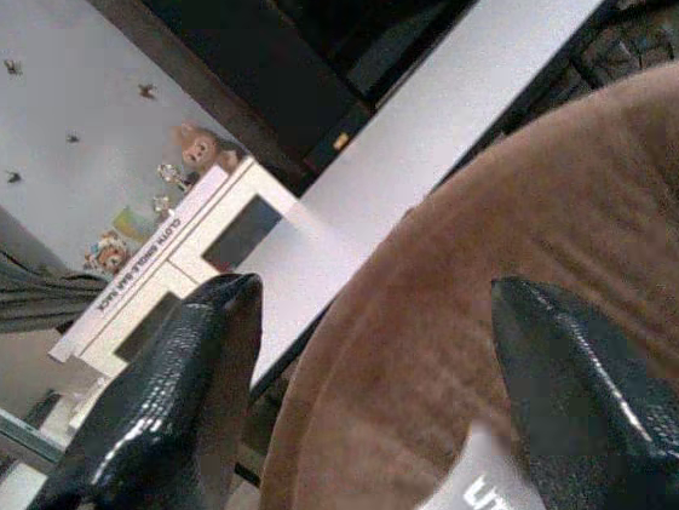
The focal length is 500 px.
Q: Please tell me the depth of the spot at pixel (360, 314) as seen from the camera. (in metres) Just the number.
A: 0.589
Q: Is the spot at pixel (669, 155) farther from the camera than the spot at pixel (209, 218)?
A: Nope
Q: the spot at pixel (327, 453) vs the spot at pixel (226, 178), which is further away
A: spot at pixel (226, 178)
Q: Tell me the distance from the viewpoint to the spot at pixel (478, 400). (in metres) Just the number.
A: 0.585
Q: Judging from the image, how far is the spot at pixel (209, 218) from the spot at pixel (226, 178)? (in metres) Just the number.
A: 0.118
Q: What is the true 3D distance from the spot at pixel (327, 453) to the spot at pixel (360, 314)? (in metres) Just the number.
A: 0.159
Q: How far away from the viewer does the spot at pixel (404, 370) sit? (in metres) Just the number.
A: 0.580
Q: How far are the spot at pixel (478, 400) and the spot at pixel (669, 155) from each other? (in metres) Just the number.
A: 0.338
